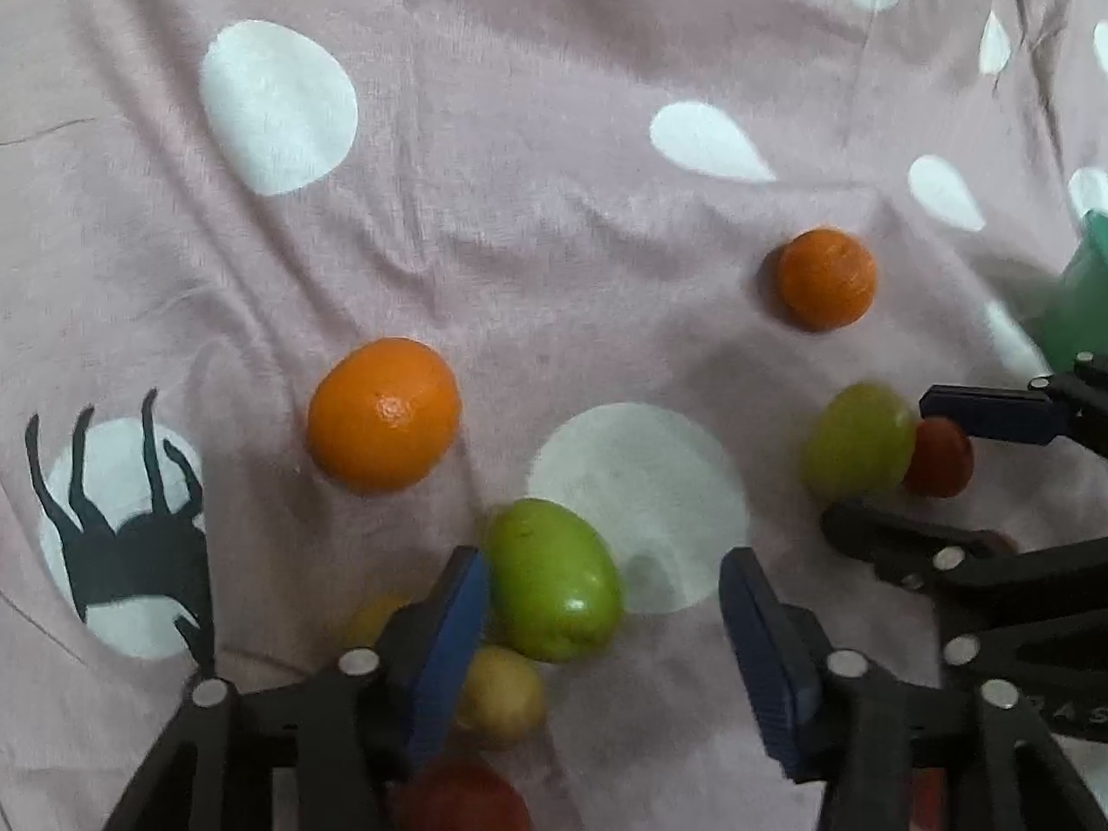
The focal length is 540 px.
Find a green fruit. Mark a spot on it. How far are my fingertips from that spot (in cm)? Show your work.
Where the fingertips would meet: pixel (611, 565), depth ≈ 13.1 cm
Green fruit: pixel (556, 588), depth ≈ 11.6 cm
Forward = object depth − fingertip depth = 11.6 − 13.1 = -1.5 cm
Right of the fingertips ≈ -1.3 cm
Down from the fingertips ≈ 0.2 cm
Total distance = √(forward² + right² + down²) = √((-1.5)² + (-1.3)² + 0.2²) = 2.0 cm
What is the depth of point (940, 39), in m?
0.253
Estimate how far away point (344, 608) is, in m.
0.125
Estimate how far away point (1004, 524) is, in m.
0.158
